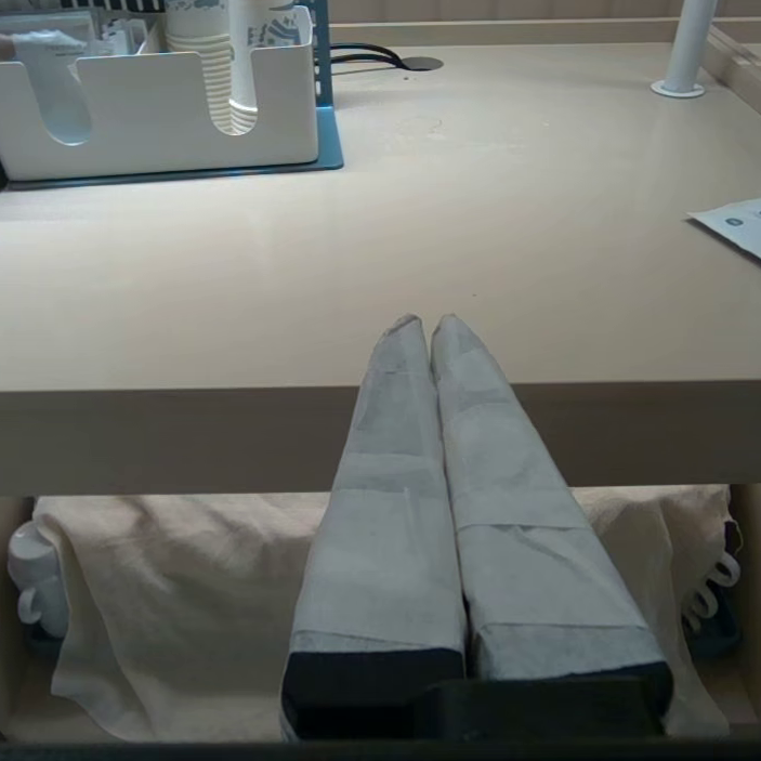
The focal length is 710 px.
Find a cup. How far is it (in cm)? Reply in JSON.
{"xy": [263, 26], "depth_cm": 56.6}
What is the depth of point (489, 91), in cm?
78.0
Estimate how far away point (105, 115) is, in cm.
58.8
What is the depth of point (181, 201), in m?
0.588
